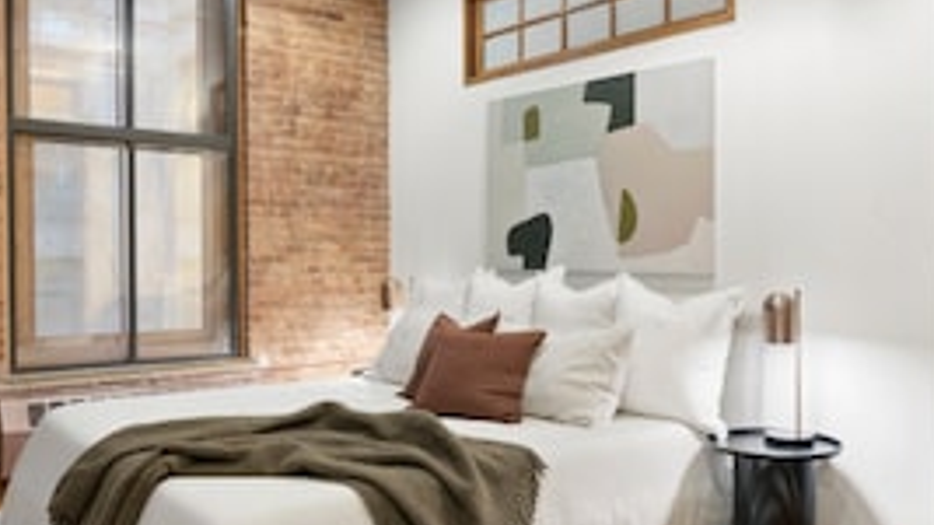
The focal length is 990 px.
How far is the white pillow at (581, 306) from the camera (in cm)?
409.0
